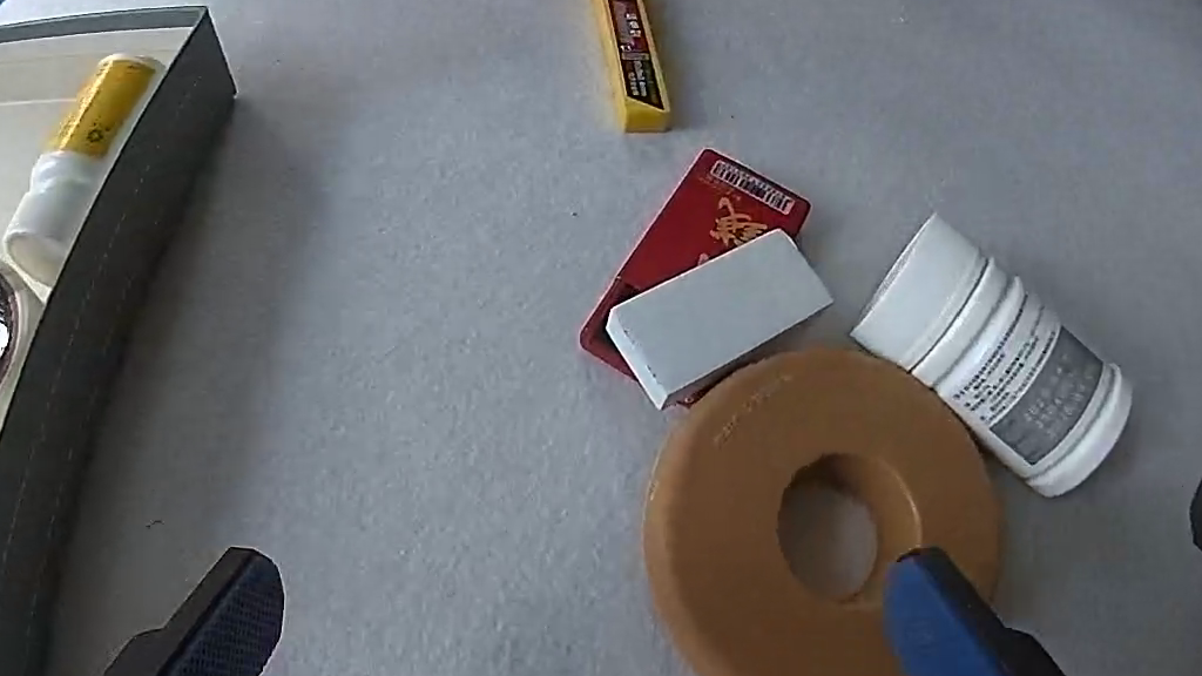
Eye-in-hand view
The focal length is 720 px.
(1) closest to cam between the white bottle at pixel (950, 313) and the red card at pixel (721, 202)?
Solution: Pretty sure it's the white bottle.
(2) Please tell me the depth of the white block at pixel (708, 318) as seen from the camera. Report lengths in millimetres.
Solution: The white block at pixel (708, 318) sits about 155 millimetres away.
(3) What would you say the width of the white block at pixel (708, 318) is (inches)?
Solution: Around 0.9 inches, I'd say.
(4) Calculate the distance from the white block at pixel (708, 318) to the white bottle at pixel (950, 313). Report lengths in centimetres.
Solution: About 5.5 centimetres, straight-line.
